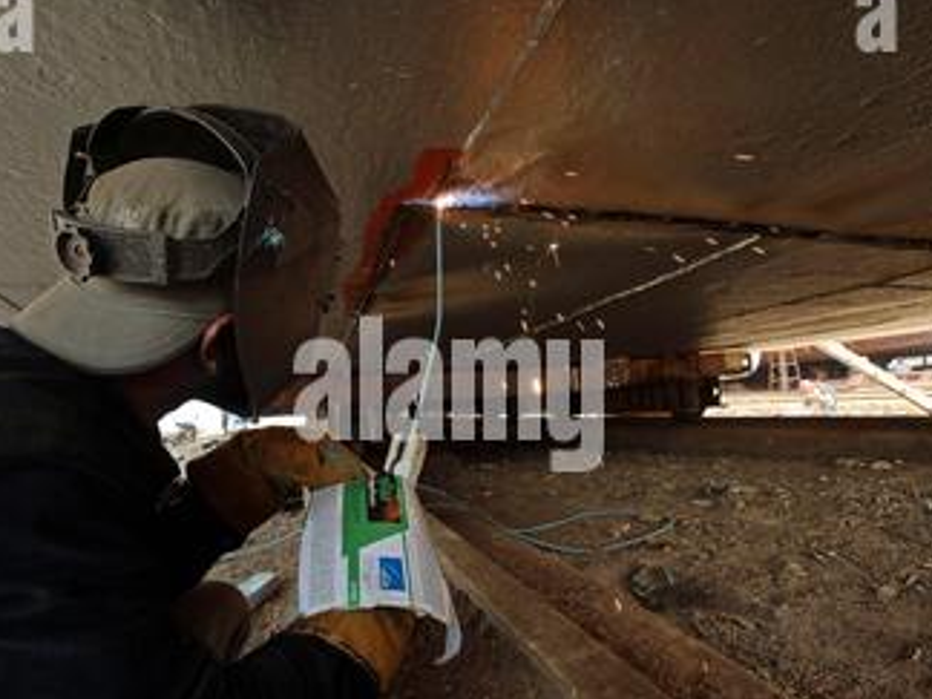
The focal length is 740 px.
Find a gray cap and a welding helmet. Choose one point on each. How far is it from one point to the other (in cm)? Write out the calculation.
Gray cap: pixel (139, 309), depth: about 77.2 cm
Welding helmet: pixel (188, 245), depth: about 75.8 cm
Gap in the image plane: about 8.3 cm
Depth gap = 77.2 - 75.8 = 1.4 cm
Distance = sqrt(gap in the image plane^2 + depth gap^2) = sqrt(8.3^2 + 1.4^2) = 8.4 cm
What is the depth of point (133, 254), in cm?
75.0
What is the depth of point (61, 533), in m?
0.641
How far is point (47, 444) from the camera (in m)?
0.658
